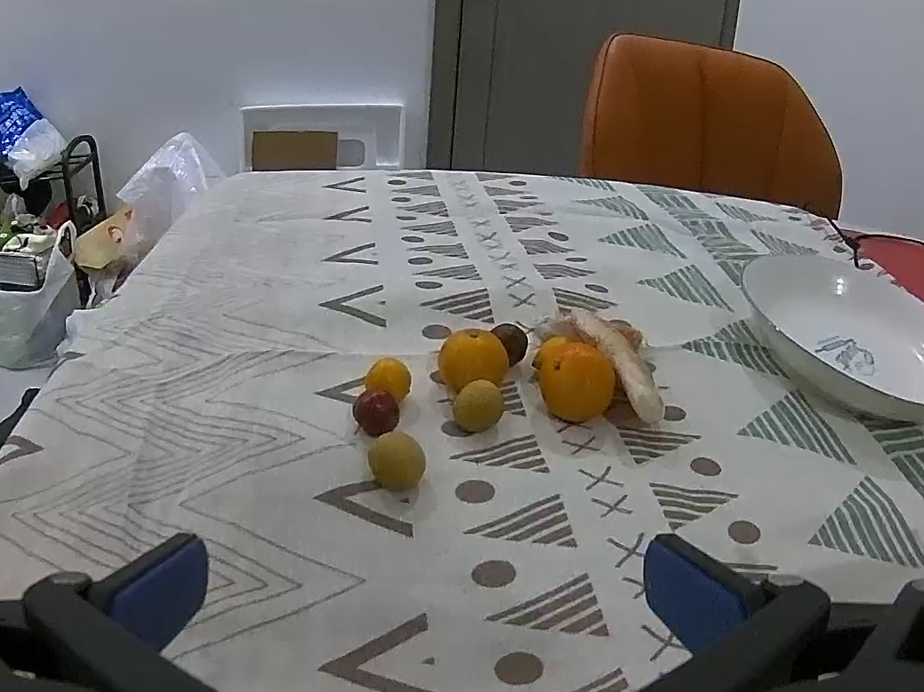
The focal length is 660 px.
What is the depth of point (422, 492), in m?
0.30
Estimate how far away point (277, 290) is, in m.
0.45
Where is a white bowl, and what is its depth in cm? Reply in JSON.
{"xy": [843, 329], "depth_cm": 45.3}
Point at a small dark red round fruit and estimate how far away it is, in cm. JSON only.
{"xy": [379, 412], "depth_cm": 32.9}
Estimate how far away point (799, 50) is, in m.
1.34
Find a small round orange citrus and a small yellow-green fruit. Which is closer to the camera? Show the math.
Small round orange citrus: at (576, 380), depth ≈ 33.9 cm
Small yellow-green fruit: at (398, 461), depth ≈ 29.8 cm
Compare the depths: 29.8 < 33.9
Closer to the camera: small yellow-green fruit
